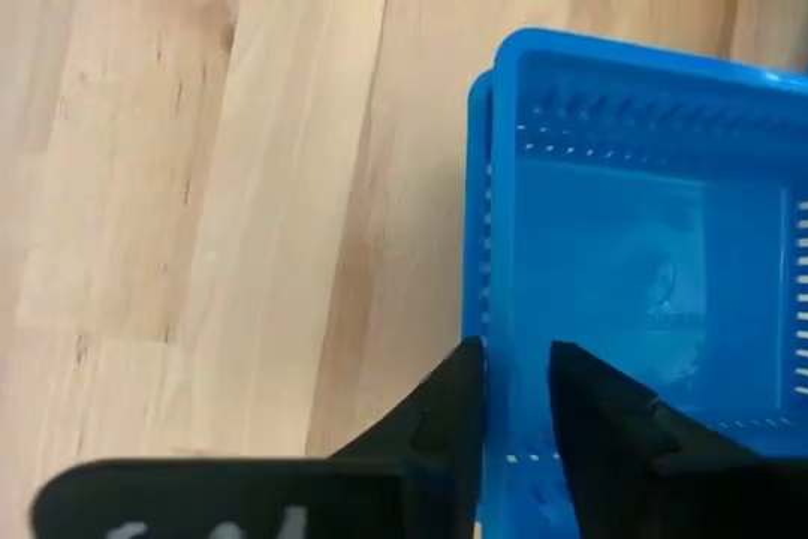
end effector to the blue basket at (712,223) axial: 0.08 m.
wrist-cam TCP alignment to the blue basket at (712,223): Right: 0.08 m; up: 0.01 m.
